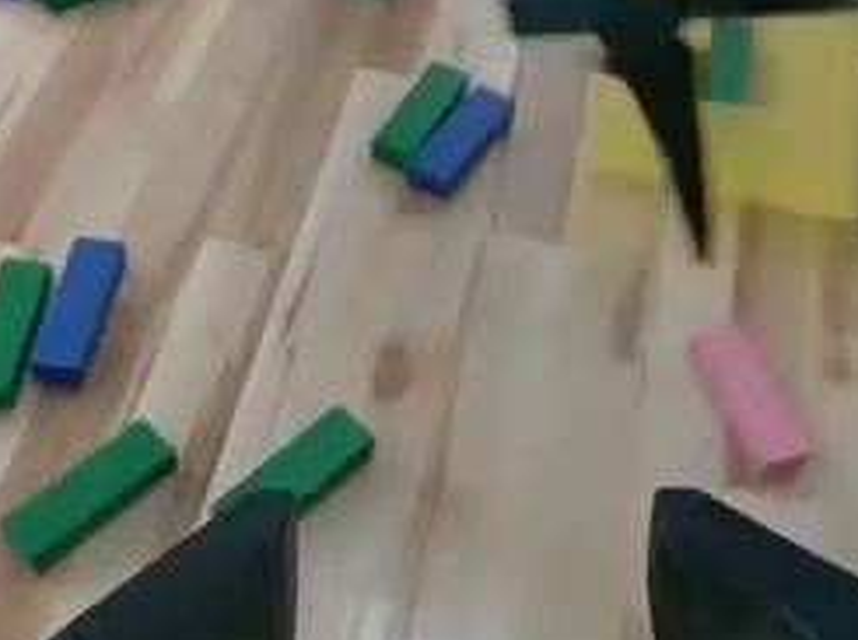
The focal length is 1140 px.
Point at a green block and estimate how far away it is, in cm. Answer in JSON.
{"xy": [61, 515], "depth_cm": 47.0}
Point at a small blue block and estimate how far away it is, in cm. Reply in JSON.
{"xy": [75, 316], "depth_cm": 52.5}
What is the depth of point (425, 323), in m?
0.554
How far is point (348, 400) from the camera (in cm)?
52.6
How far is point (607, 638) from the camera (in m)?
0.468
